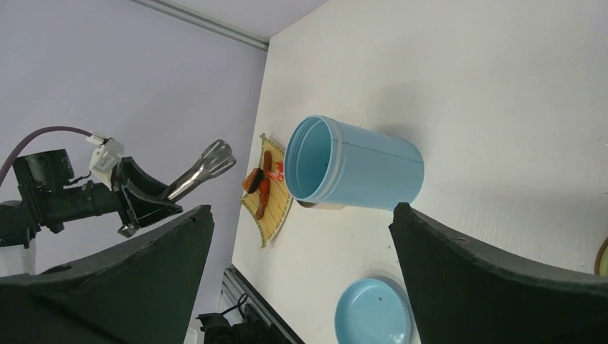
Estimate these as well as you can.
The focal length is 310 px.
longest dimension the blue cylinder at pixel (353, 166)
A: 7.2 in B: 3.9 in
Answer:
A
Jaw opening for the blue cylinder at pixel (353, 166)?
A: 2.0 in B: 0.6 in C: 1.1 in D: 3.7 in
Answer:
D
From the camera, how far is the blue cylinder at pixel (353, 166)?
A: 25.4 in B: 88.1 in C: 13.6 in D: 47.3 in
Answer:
C
